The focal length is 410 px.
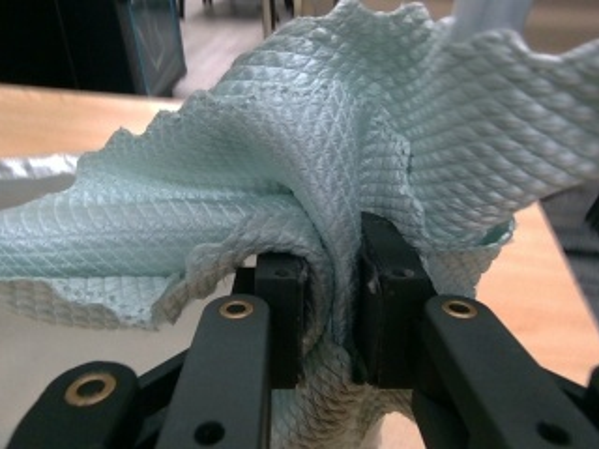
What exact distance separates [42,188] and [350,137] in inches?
12.31

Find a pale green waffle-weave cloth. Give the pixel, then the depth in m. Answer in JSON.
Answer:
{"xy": [317, 176], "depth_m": 0.090}

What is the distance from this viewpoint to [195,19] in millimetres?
3145

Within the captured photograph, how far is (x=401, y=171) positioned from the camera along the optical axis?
0.099 m

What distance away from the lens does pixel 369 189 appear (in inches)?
4.12

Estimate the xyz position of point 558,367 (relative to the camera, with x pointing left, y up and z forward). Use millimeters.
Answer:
(-134, -74, 212)

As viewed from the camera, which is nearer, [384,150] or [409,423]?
[384,150]

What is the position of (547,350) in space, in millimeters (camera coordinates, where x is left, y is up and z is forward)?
(-133, -68, 219)

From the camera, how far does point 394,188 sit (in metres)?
0.099

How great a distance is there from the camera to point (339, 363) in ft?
0.290

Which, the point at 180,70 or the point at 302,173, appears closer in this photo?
the point at 302,173

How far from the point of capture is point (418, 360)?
0.246 ft

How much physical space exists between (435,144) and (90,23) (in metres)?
1.572

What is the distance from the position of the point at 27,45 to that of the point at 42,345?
1.452 m

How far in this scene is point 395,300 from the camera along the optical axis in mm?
75

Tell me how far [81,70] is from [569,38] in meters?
1.629

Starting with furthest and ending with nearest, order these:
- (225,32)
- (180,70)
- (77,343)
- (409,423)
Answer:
(225,32) → (180,70) → (77,343) → (409,423)

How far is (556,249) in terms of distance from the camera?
280 millimetres
